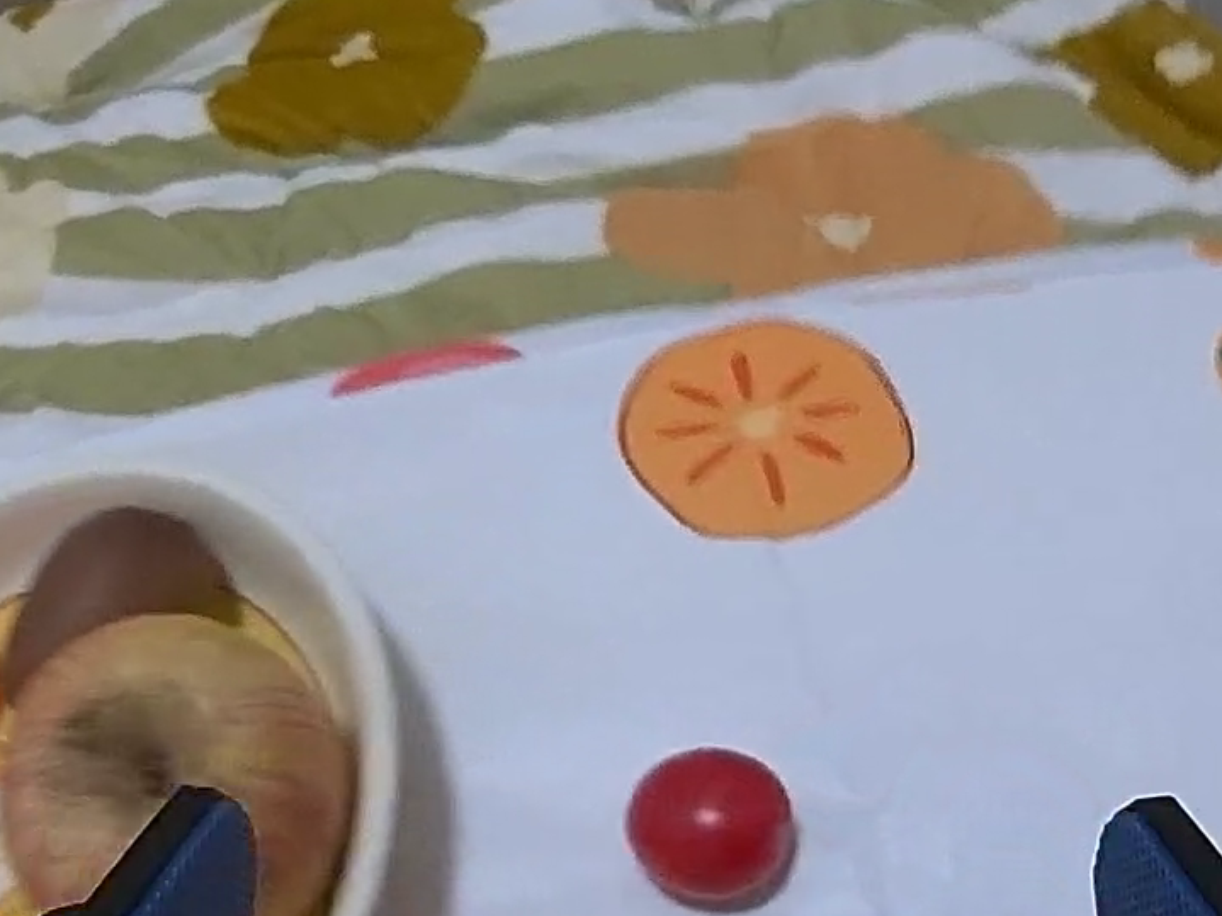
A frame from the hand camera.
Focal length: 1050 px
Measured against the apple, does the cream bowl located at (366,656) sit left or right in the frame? right
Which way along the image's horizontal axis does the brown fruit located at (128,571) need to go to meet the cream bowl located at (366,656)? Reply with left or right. right
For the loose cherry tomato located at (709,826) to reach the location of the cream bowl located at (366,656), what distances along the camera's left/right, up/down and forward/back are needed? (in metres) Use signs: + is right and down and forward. [-0.072, -0.031, +0.016]
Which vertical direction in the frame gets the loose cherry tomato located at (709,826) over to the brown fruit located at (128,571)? up
